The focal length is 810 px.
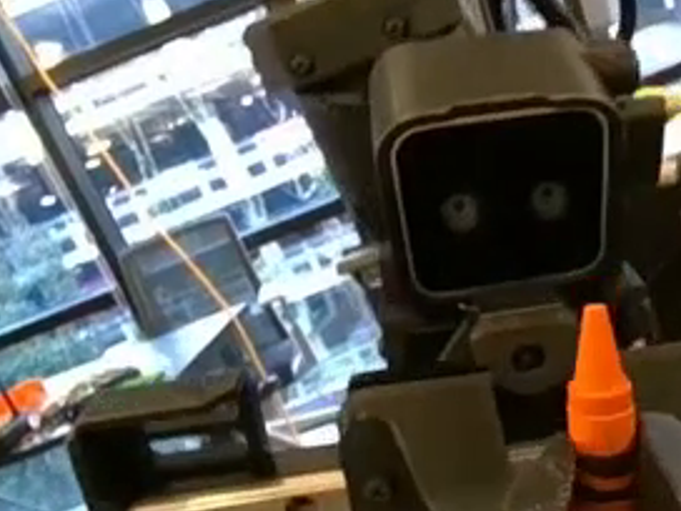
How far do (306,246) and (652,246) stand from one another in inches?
99.27

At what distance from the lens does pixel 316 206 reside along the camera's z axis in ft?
10.859

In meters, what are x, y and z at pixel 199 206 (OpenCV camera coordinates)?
(-0.527, -0.183, 3.343)

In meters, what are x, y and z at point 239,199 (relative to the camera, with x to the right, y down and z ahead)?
(-0.374, -0.213, 3.324)

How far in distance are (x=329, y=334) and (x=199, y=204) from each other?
718 mm

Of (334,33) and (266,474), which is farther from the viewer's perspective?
(334,33)

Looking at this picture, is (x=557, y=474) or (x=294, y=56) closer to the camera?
(x=557, y=474)

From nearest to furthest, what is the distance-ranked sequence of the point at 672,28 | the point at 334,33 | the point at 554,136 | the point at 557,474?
the point at 557,474 → the point at 554,136 → the point at 334,33 → the point at 672,28

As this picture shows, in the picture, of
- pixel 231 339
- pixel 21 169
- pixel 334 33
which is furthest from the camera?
pixel 21 169

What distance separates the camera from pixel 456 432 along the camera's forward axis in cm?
14.7

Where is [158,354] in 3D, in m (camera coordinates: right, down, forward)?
(-0.476, 0.272, 2.314)

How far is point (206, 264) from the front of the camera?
332.6 cm

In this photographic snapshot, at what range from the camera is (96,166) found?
334.5 centimetres

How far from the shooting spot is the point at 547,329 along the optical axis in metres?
0.168

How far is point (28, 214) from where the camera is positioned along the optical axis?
341.1 cm

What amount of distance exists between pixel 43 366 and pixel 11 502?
613mm

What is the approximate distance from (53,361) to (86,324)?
0.207 metres

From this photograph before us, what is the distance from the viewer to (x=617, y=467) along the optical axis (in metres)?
0.089

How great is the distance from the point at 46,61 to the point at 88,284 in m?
0.841

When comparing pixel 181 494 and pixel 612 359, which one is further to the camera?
pixel 181 494

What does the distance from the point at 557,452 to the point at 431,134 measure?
8.4cm

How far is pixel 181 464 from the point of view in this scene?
18.2 cm

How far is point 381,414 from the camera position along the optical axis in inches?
5.91
